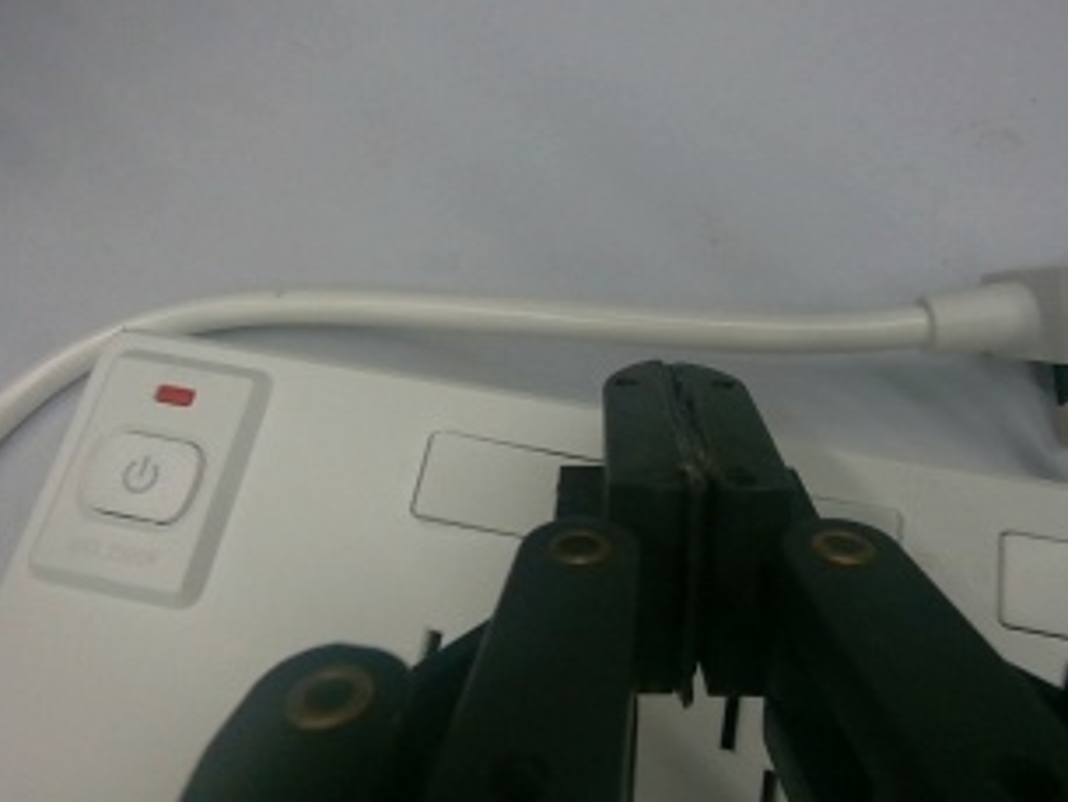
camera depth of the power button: 0.12 m
